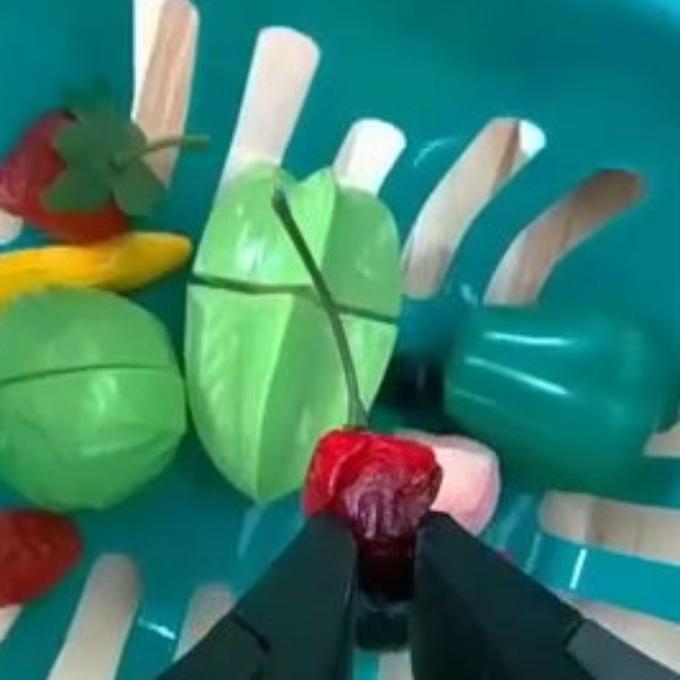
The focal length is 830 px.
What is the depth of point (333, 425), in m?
0.191
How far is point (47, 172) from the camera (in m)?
0.194
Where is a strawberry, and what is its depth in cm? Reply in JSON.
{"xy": [24, 545], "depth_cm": 19.3}
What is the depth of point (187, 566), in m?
0.215
